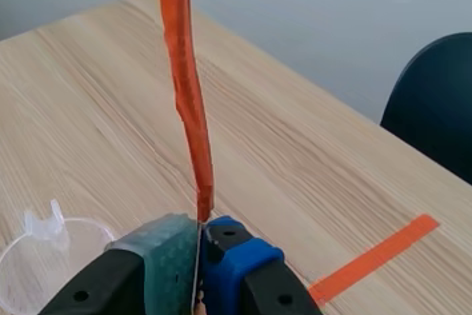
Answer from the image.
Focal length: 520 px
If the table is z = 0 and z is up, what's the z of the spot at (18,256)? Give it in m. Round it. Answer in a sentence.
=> Its height is 0.08 m.
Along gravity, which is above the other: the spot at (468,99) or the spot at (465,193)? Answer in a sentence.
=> The spot at (468,99) is higher.
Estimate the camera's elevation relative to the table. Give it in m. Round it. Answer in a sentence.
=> It's 0.37 m up.
